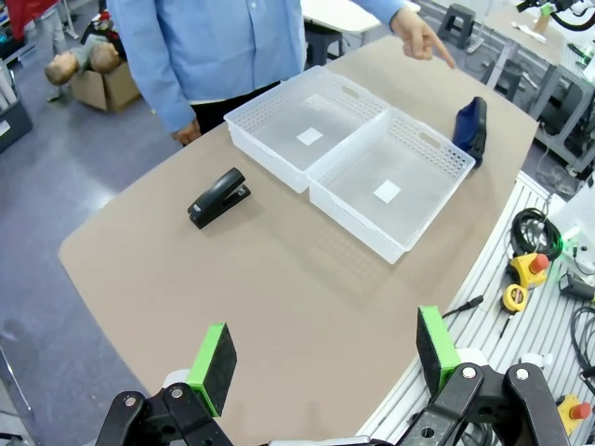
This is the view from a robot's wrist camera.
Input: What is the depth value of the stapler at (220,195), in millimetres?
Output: The camera sees the stapler at (220,195) at a depth of 562 mm.
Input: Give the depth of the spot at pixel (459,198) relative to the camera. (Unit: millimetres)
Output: The spot at pixel (459,198) sits 656 mm from the camera.
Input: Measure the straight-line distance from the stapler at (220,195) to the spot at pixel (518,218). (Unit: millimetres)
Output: The stapler at (220,195) and the spot at pixel (518,218) sit about 768 mm from each other.
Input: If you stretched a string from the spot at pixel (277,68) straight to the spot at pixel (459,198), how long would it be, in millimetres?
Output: From the spot at pixel (277,68) to the spot at pixel (459,198) it is 546 mm.
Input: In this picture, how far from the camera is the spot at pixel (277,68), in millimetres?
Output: Along the camera's viewing axis, the spot at pixel (277,68) is 800 mm out.
